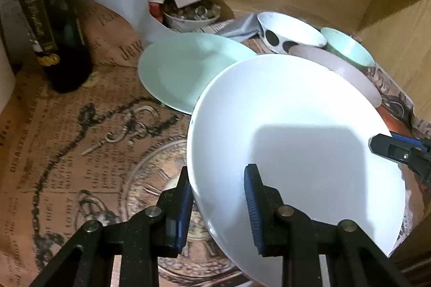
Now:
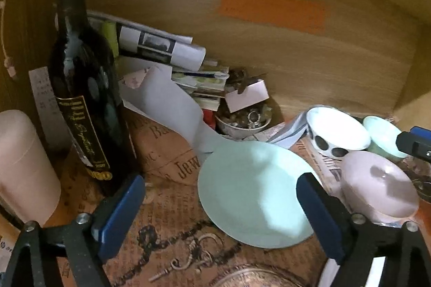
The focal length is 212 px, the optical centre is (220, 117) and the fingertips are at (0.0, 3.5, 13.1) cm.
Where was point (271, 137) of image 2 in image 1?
[219, 31]
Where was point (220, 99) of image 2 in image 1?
out of view
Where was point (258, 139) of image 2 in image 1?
[205, 32]
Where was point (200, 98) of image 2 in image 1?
out of view
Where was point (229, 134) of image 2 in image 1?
[177, 28]
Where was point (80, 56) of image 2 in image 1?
out of view
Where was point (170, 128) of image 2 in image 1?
[116, 12]
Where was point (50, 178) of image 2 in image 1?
[5, 70]
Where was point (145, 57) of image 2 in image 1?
out of view
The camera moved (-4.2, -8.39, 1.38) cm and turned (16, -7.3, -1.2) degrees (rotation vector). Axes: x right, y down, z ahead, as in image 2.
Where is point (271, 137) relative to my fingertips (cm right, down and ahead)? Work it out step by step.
Match in image 1: (219, 31)
Lens distortion: too large to triangulate
Estimated depth: about 36.0 cm
Right of the camera: about 8.8 cm
Down from the camera: about 3.5 cm
Offset = (right, down, depth) - fingertips = (8.8, 3.5, 36.0) - (0.0, 3.5, 13.1) = (8.8, 0.0, 22.9) cm
Between the fingers? no
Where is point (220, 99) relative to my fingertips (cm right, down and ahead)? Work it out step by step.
Match in image 1: out of view, so can't triangulate
Estimated depth: about 33.1 cm
Right of the camera = (x - centre x) * depth / focal length = (220 - 220) * 33.1 / 212 = 0.0 cm
Down from the camera = (y - centre y) * depth / focal length = (99 - 117) * 33.1 / 212 = -2.8 cm
Offset = (right, down, depth) - fingertips = (0.0, -2.8, 33.1) - (0.0, 3.5, 13.1) = (0.0, -6.3, 20.0) cm
Between the fingers? no
